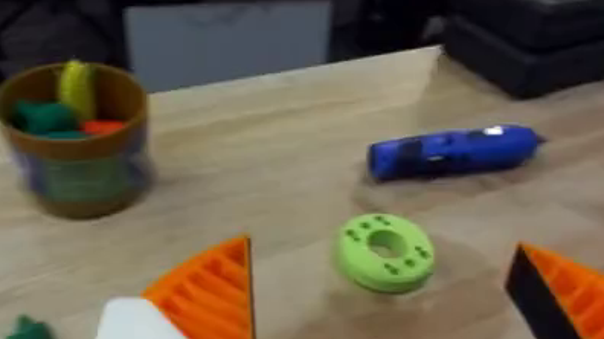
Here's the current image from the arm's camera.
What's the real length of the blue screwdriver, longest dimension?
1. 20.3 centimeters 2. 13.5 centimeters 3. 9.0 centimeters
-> 1. 20.3 centimeters
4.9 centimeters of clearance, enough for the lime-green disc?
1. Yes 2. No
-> 2. No
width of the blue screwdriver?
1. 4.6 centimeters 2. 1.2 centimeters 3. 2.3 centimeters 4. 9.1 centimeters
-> 1. 4.6 centimeters
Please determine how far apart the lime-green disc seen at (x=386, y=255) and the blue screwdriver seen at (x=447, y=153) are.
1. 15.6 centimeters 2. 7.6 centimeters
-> 1. 15.6 centimeters
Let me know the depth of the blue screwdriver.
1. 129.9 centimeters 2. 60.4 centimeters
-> 2. 60.4 centimeters
